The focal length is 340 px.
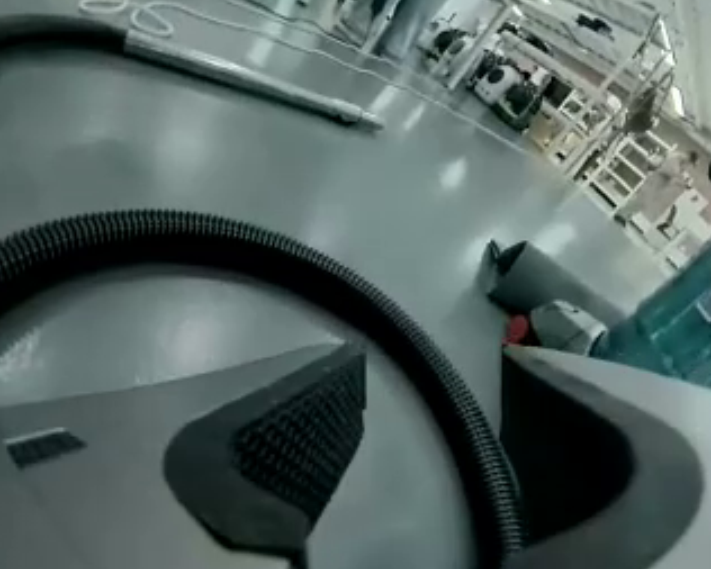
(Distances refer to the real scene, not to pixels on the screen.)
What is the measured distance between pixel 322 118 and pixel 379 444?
0.562m

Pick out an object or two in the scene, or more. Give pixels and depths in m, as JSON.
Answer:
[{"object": "hose", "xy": [151, 244], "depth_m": 0.258}]

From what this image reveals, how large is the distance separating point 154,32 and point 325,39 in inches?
30.69

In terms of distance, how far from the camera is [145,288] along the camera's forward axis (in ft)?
0.865

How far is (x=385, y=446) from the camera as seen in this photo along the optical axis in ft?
0.925

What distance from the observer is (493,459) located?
0.841 feet

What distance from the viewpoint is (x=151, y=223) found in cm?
24.7

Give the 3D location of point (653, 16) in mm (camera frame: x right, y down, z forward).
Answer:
(2379, -2038, 1497)

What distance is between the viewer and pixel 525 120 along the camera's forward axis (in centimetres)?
245.4

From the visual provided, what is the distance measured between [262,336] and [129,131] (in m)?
0.275

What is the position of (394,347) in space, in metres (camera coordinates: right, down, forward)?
(0.035, 0.058, 0.319)

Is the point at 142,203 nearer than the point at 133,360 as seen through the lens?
No

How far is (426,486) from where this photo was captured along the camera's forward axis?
270mm

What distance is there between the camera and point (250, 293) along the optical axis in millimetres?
314

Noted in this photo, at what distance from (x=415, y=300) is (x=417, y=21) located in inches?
57.98

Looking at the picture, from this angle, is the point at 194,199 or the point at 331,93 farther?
the point at 331,93

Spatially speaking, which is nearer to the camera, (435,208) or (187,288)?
(187,288)

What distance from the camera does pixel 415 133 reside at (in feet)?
2.790
